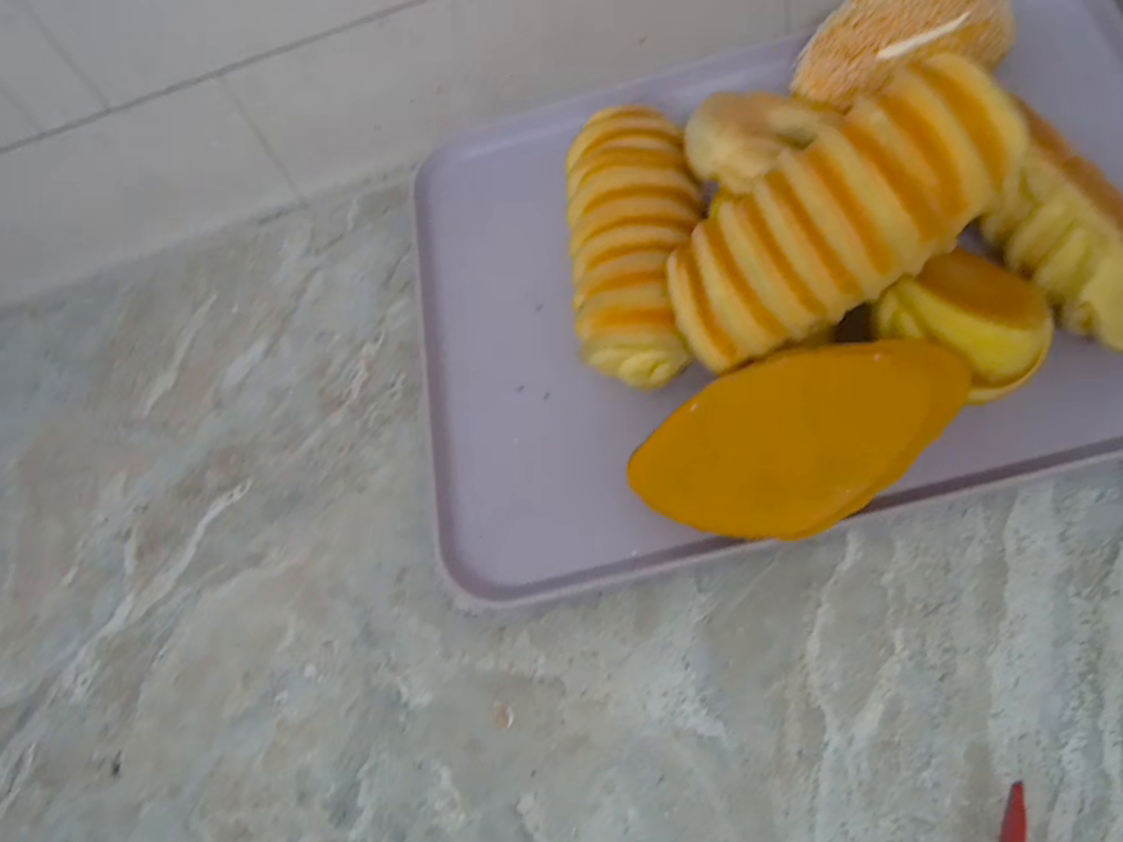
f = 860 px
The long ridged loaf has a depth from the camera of 0.328 meters.
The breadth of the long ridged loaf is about 0.061 meters.
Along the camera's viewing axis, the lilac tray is 0.419 meters out.
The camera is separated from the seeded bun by 0.416 meters.
